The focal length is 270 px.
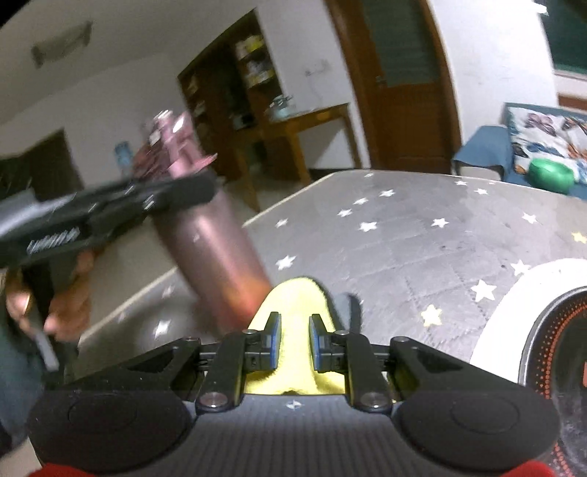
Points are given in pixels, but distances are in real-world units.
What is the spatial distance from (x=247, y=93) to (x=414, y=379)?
13.587 ft

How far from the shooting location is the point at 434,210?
1.235ft

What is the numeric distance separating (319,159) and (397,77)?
1.380 meters

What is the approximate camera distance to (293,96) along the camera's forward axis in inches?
110.48

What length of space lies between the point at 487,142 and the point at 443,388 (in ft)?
5.762

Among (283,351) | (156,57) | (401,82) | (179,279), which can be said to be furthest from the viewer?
(156,57)

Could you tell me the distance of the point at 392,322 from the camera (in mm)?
238

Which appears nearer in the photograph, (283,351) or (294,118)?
(283,351)

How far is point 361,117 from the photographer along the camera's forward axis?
243.7 centimetres

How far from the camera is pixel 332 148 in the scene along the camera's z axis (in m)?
2.950

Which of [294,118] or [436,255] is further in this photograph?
[294,118]

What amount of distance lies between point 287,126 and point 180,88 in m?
3.790

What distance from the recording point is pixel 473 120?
5.633 feet

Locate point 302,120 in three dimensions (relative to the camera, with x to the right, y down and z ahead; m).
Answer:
(0.064, -1.090, 1.935)

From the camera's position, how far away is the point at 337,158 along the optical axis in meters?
2.983

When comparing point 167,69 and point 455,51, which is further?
point 167,69

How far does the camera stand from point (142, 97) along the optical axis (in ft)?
12.310

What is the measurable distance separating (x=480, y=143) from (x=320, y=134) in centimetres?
202.2

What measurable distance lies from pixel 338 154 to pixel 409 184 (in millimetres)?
2697

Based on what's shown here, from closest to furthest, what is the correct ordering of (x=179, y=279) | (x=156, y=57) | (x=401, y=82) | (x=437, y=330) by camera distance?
(x=437, y=330) < (x=179, y=279) < (x=401, y=82) < (x=156, y=57)

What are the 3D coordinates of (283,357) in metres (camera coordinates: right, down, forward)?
(-0.004, 0.040, 0.110)

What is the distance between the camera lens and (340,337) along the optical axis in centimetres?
10.1

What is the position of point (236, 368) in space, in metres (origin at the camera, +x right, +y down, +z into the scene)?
(-0.016, 0.030, 0.073)
